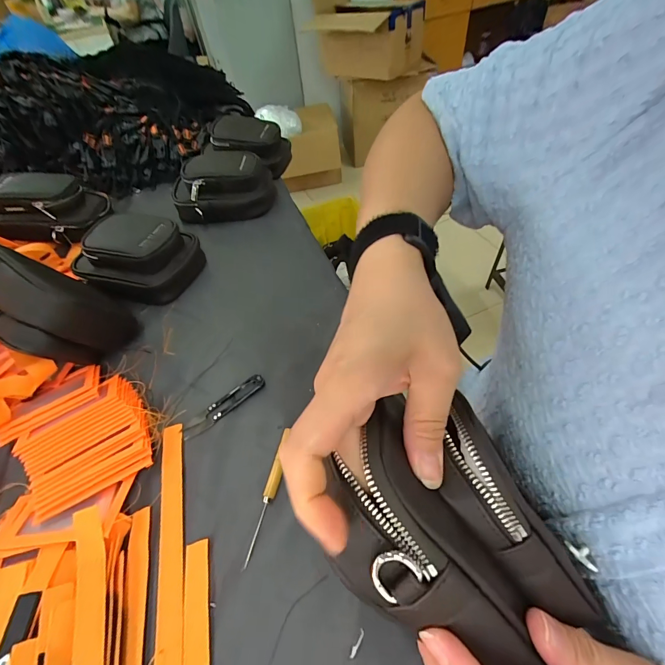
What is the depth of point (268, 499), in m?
0.314
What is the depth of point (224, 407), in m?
0.381
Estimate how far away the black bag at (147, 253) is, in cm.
51.4
